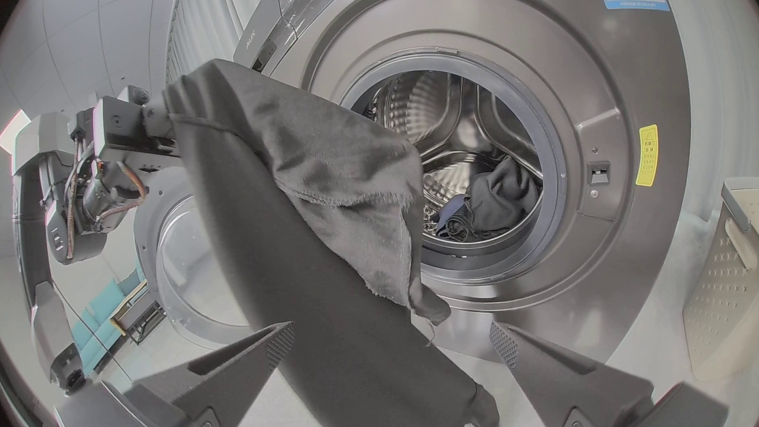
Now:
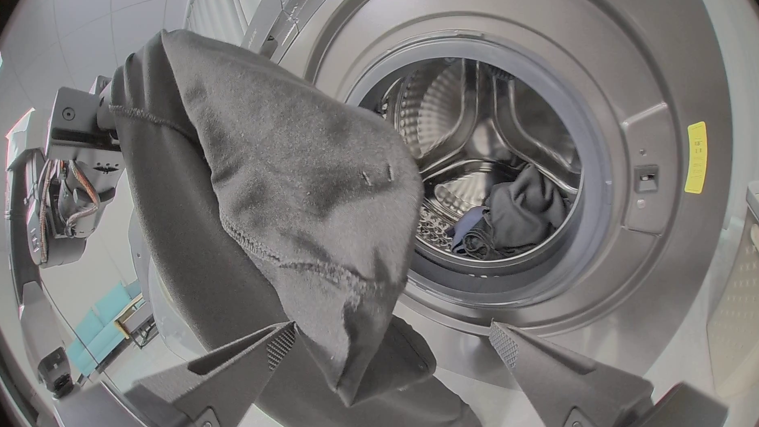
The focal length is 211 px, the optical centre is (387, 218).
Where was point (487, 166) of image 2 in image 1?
[470, 156]
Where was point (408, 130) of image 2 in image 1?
[397, 122]
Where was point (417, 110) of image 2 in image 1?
[406, 102]
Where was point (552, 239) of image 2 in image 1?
[523, 223]
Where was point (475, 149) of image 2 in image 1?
[459, 141]
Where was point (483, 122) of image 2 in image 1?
[466, 117]
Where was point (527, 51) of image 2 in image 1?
[495, 67]
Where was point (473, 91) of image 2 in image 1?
[457, 87]
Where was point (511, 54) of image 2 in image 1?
[481, 70]
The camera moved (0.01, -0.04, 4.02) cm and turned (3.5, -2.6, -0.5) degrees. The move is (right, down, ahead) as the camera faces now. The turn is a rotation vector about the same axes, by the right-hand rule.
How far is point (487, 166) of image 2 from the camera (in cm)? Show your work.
Same point in image 1: (470, 156)
Lens distortion: small
Without the rotation = (470, 156) rotated by (-3.5, 2.6, 0.5) degrees = (480, 170)
Disparity in x = 480 - 487 = -7 px, too small to triangulate
Depth ≈ 44.8 cm
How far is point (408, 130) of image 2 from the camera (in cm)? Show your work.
Same point in image 1: (397, 122)
Lens distortion: small
Without the rotation = (397, 122) rotated by (-3.5, 2.6, 0.5) degrees = (407, 137)
Disparity in y = 137 - 130 = 7 px, too small to triangulate
Depth ≈ 51.9 cm
